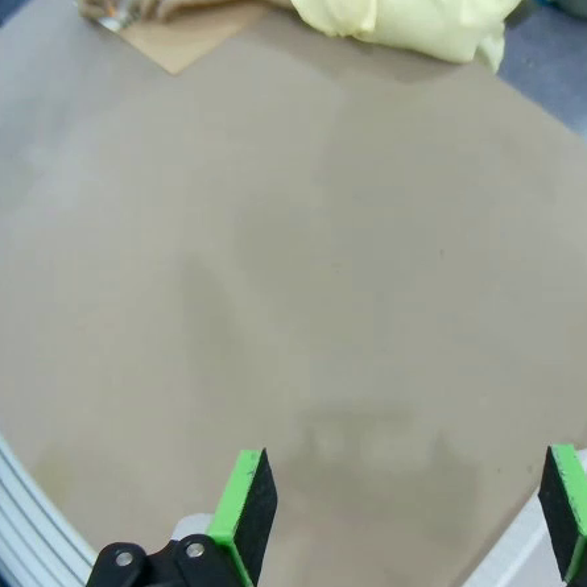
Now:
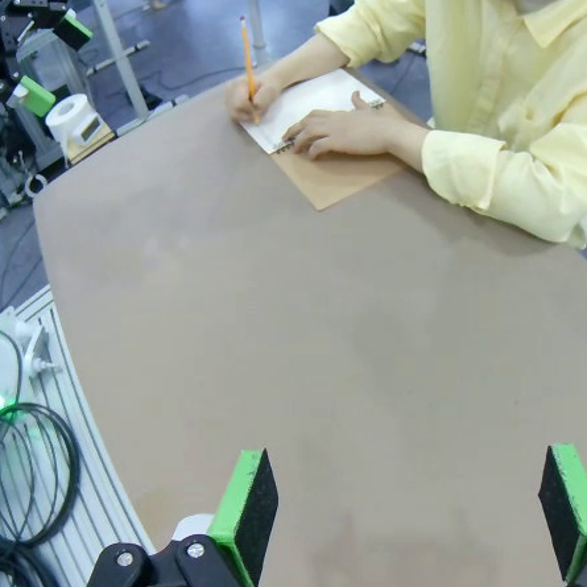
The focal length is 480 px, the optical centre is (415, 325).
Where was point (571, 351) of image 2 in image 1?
[498, 182]
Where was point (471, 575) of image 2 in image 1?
[427, 471]
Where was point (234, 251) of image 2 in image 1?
[84, 144]
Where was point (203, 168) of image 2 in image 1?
[45, 66]
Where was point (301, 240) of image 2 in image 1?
[157, 112]
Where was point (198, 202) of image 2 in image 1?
[42, 104]
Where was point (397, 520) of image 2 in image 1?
[324, 420]
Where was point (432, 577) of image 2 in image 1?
[380, 482]
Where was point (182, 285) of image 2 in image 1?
[33, 200]
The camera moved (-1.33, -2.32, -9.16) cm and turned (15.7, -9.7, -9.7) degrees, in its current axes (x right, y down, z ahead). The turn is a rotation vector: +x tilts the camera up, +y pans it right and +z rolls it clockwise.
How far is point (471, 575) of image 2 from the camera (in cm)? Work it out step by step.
Same point in image 1: (427, 471)
Lens distortion: too large to triangulate
Depth by eye ≈ 40.2 cm
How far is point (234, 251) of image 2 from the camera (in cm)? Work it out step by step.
Same point in image 1: (84, 144)
Lens distortion: too large to triangulate
Depth by eye ≈ 56.1 cm
